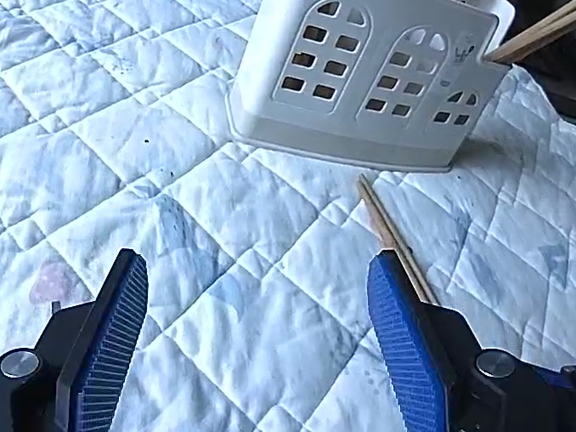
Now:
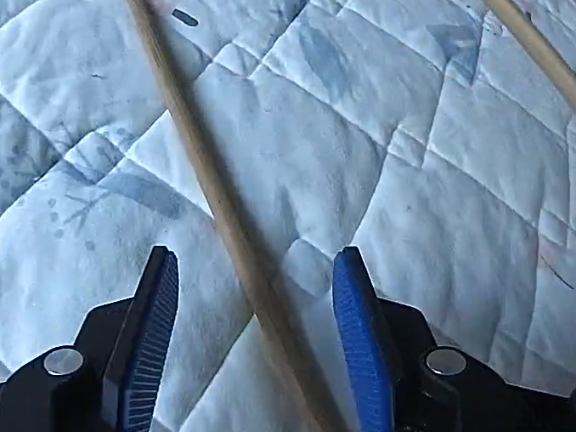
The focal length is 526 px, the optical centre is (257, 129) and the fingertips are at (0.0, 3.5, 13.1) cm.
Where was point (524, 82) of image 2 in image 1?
out of view
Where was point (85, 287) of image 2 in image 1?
[398, 424]
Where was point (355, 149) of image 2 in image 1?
[508, 338]
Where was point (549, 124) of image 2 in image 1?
out of view
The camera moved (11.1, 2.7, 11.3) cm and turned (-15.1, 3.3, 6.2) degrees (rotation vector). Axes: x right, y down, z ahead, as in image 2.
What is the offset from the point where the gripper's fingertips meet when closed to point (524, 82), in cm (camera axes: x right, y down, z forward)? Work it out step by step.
In image 1: out of view, so can't triangulate
Depth: about 27.2 cm
Right of the camera: about 15.3 cm
Down from the camera: about -2.7 cm
Offset = (right, down, depth) - fingertips = (15.3, -2.7, 27.2) - (0.0, 3.5, 13.1) = (15.3, -6.2, 14.1) cm
Between the fingers? no
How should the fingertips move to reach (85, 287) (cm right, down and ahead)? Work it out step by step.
In image 1: (398, 424)
Lens distortion: too large to triangulate
Depth: about 13.5 cm
Right of the camera: about -4.8 cm
Down from the camera: about 4.3 cm
Offset = (right, down, depth) - fingertips = (-4.8, 4.3, 13.5) - (0.0, 3.5, 13.1) = (-4.8, 0.8, 0.4) cm
Between the fingers? maybe
